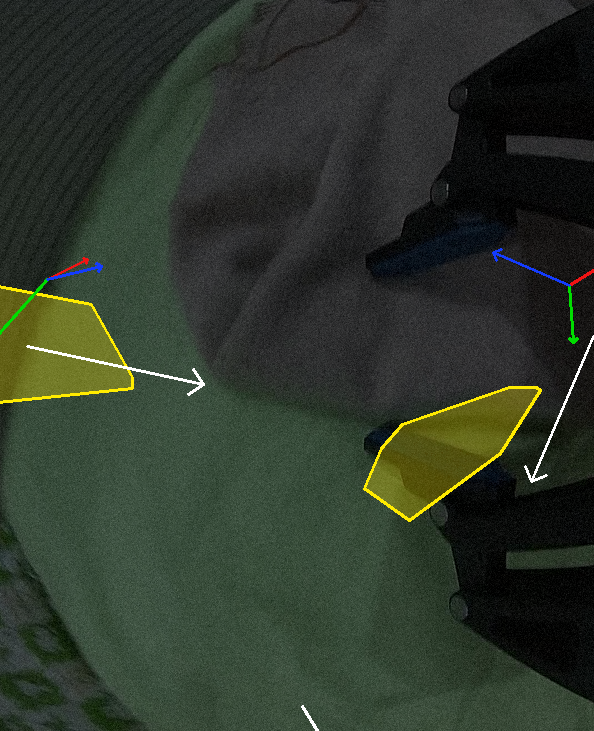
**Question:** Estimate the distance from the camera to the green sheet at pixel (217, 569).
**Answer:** About 12.5 cm.

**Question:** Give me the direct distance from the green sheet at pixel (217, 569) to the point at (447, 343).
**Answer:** About 12.6 cm.

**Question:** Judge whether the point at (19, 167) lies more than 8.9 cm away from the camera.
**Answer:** Yep.

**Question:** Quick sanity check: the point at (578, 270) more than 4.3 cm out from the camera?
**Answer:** Yep.

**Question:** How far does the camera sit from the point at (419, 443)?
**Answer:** About 9.5 cm.

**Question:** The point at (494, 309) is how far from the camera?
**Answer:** About 9.6 cm.

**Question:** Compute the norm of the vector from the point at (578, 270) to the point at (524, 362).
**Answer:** About 4.1 cm.

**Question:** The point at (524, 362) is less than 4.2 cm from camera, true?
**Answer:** Nope.

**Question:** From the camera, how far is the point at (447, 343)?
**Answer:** About 10.0 cm.

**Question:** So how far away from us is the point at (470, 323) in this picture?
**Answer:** About 9.8 cm.

